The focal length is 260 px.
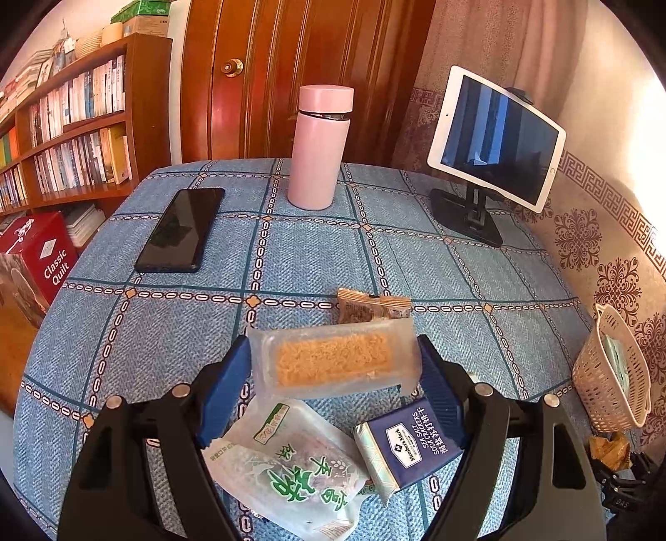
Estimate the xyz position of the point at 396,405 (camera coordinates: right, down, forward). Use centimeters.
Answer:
(4.8, 9.6, 16.5)

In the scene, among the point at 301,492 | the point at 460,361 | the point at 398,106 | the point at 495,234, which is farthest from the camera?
the point at 398,106

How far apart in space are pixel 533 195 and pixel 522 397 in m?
0.326

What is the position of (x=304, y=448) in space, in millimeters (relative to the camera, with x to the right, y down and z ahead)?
(-15, 99, 119)

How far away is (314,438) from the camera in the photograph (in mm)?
130

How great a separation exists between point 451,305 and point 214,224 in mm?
284

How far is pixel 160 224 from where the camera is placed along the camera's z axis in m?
0.254

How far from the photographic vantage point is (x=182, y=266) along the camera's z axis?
21.9cm

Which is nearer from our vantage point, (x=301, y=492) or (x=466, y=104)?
(x=301, y=492)

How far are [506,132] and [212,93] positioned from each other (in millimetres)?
886

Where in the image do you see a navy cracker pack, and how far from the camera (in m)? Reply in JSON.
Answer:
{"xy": [406, 445], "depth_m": 0.127}

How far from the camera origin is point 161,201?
11.91 inches

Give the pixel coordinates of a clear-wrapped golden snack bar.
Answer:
(333,360)

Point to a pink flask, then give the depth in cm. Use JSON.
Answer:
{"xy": [319, 145], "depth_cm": 27.2}

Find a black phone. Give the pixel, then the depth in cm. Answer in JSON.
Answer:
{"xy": [181, 228], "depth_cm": 25.6}

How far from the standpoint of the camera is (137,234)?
0.244m

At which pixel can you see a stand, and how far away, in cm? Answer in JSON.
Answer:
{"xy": [476, 216], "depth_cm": 37.2}

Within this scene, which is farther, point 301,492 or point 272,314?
point 272,314

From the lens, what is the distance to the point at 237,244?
258mm

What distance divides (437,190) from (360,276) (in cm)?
32.5

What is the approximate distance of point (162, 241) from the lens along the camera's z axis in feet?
0.776

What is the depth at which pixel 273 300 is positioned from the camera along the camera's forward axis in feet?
0.715

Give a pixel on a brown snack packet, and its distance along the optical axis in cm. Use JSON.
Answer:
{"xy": [371, 309], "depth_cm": 20.3}
